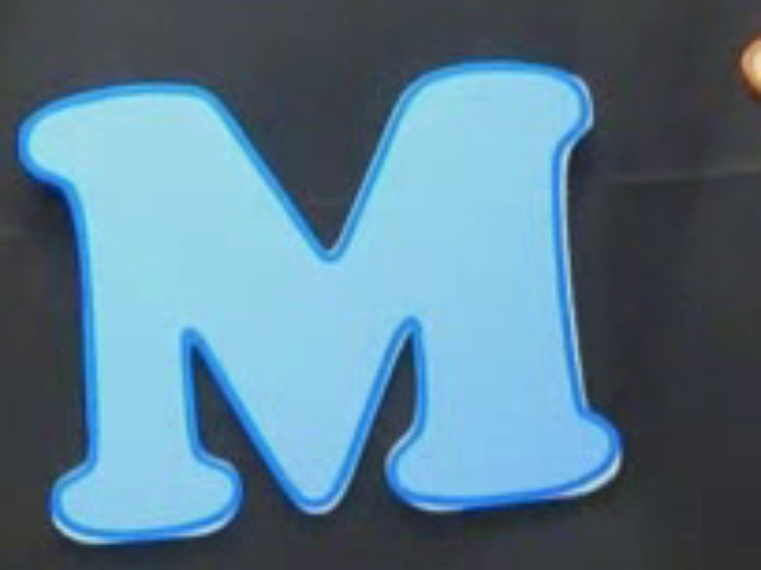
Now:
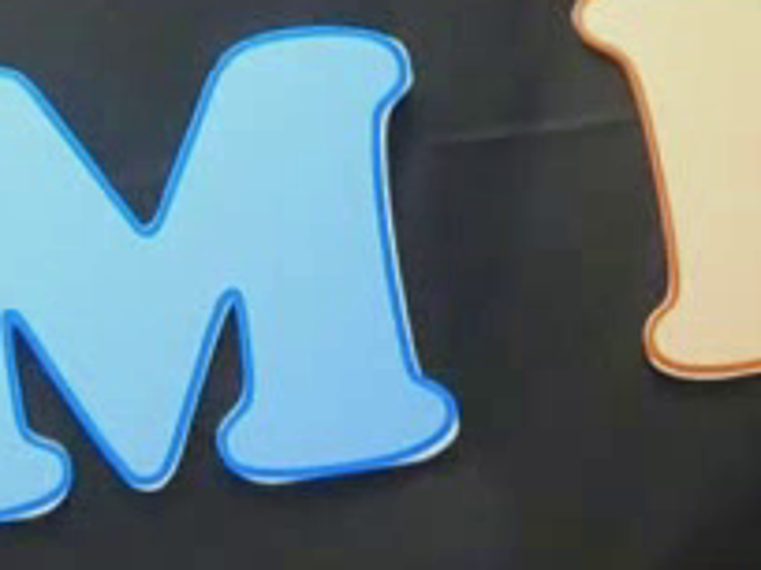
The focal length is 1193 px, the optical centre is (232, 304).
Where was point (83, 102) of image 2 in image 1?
[271, 125]
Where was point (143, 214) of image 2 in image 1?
[326, 239]
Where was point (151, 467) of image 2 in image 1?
[320, 490]
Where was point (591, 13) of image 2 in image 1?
out of view
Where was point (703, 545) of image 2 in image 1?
out of view
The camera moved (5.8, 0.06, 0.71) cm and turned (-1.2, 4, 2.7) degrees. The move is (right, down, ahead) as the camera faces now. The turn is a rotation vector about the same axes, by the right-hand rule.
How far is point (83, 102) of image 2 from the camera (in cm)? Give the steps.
In image 1: (271, 125)
Lens distortion: too large to triangulate
Depth ≈ 69.9 cm
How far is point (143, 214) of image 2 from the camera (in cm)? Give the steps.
In image 1: (326, 239)
Lens distortion: too large to triangulate
Depth ≈ 70.4 cm
